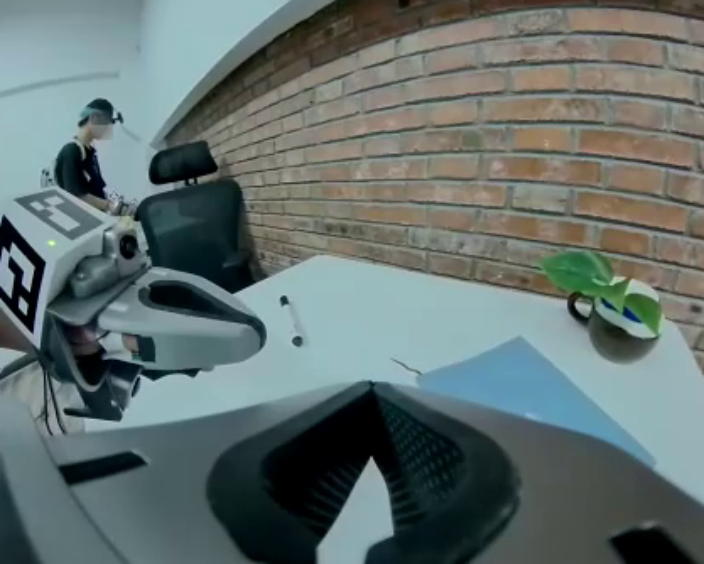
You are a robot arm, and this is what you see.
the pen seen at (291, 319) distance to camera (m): 0.42
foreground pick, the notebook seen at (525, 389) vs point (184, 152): notebook seen at (525, 389)
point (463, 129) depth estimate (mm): 451
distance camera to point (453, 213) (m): 0.54
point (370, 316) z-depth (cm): 41
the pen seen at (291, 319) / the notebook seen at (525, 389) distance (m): 0.35
